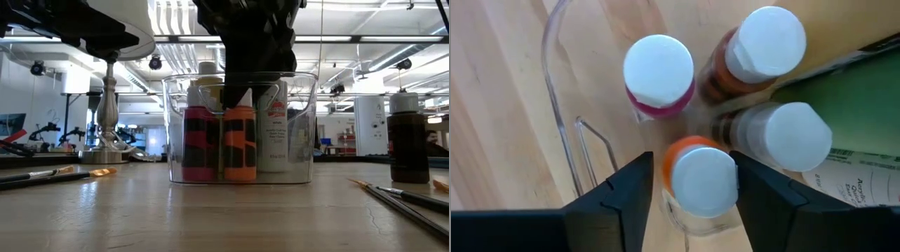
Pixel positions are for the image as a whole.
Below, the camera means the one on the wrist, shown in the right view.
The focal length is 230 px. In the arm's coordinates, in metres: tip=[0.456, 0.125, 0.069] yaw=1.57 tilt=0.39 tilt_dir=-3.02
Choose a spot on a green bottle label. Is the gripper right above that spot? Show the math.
Green bottle label: at (848, 111)
Where the gripper would land: (696, 162)
Offset right in the picture ≈ 0.073 m
Offset up in the picture ≈ 0.025 m
Picture right, in the arm's axes = (cos(yaw), sin(yaw)) = (cos(1.57), sin(1.57)) = (0.001, 1.000)
Picture up, in the arm's axes = (-sin(yaw), cos(yaw)) = (-1.000, 0.001)
Move = offset right × picture right + offset up × picture up = 0.073 × (0.001, 1.000) + 0.025 × (-1.000, 0.001) = (-0.025, 0.073) m
Target = tip + move = (0.456, 0.125) + (-0.025, 0.073) = (0.431, 0.198) m
Length of the move = √((-0.025)² + 0.073²) = 0.077 m
Lined up (within 0.02 m)? 0.077 ≥ 0.02, so no
